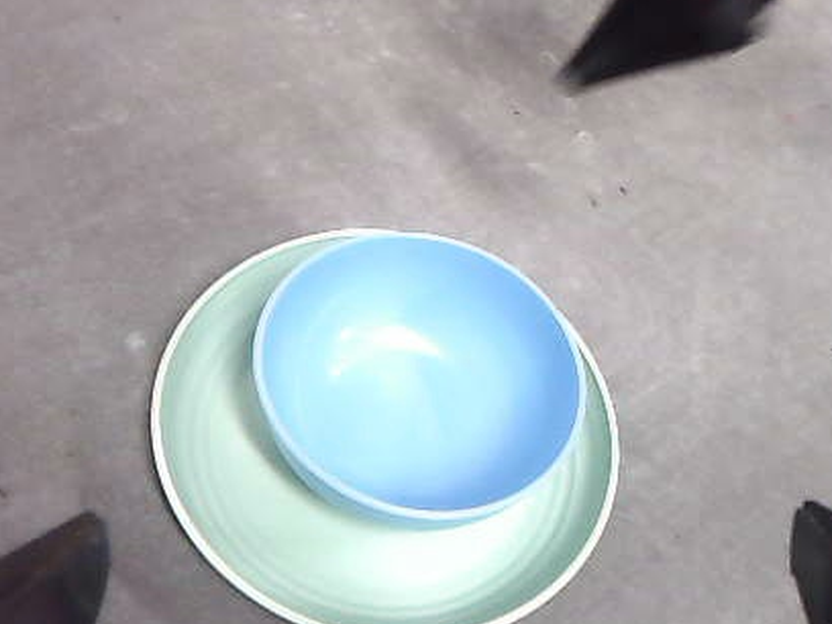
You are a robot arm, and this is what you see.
jaw tip to the blue bowl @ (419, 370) distance (centimetres): 30.9
lateral and vertical end effector move to the green plate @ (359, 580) (centimetres; positive means right and down): [-3.9, 16.2]
remaining stroke from the jaw tips to the green plate (centimetres): 20.7
